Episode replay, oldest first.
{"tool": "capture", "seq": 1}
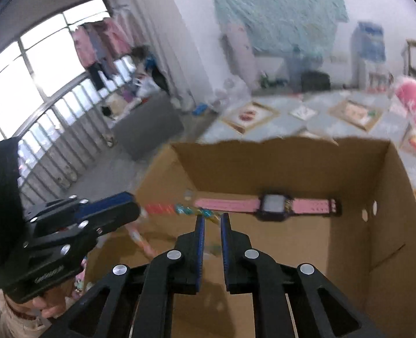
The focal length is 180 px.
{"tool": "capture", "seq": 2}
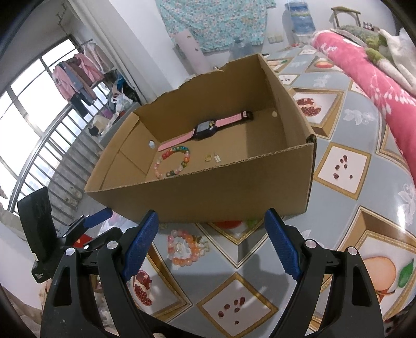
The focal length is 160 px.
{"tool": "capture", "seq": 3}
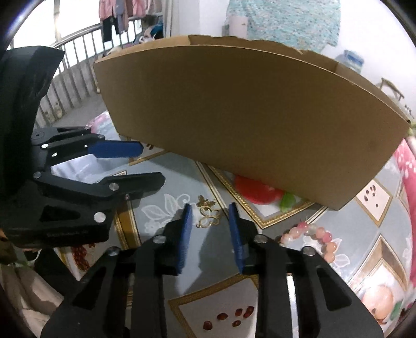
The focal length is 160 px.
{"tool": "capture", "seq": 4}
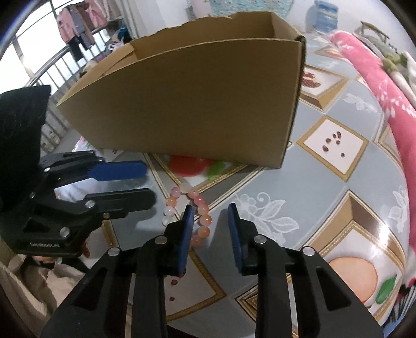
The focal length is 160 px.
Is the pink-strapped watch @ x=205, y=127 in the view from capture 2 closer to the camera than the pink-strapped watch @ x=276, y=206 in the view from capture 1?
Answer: nope
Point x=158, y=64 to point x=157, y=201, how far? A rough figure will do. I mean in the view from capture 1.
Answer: around 5 ft
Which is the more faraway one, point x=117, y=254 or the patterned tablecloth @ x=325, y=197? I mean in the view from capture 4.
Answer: the patterned tablecloth @ x=325, y=197
